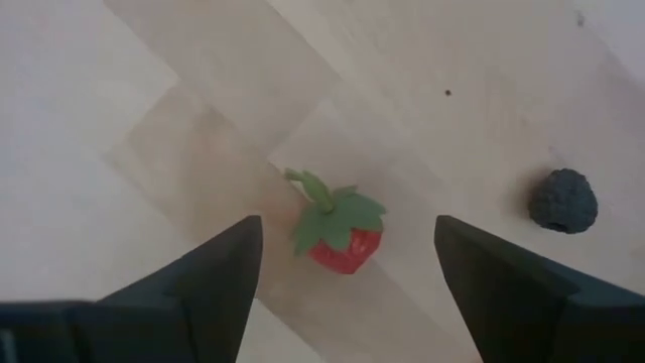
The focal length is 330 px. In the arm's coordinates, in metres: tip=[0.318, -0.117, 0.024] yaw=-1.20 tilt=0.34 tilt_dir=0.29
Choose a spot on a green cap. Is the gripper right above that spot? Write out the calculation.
Green cap: at (342, 237)
Where the gripper would land: (351, 235)
Error right in the picture: about -0.004 m
Error up in the picture: about -0.001 m
Picture right, in the arm's axes = (cos(yaw), sin(yaw)) = (cos(-1.20), sin(-1.20)) = (0.362, -0.932)
Picture up, in the arm's axes = (-sin(yaw), cos(yaw)) = (0.932, 0.362)
Move = error right * picture right + error up * picture up = -0.004 * (0.362, -0.932) + (-0.001) * (0.932, 0.362) = (-0.002, 0.003) m
New position = tip + move = (0.318, -0.117) + (-0.002, 0.003) = (0.316, -0.114) m
Distance to move = sqrt((-0.002)^2 + 0.003^2) = 0.004 m
Lined up (within 0.02 m)? 0.004 < 0.02, so yes
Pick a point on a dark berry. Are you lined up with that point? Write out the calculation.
Dark berry: at (564, 200)
Where the gripper would land: (351, 235)
Error right in the picture: about 0.094 m
Error up in the picture: about 0.011 m
Picture right, in the arm's axes = (cos(yaw), sin(yaw)) = (cos(-1.20), sin(-1.20)) = (0.362, -0.932)
Picture up, in the arm's axes = (-sin(yaw), cos(yaw)) = (0.932, 0.362)
Move = error right * picture right + error up * picture up = 0.094 * (0.362, -0.932) + 0.011 * (0.932, 0.362) = (0.044, -0.084) m
New position = tip + move = (0.318, -0.117) + (0.044, -0.084) = (0.362, -0.201) m
Distance to move = sqrt(0.044^2 + (-0.084)^2) = 0.095 m
Lined up (within 0.02 m)? 0.095 >= 0.02, so no
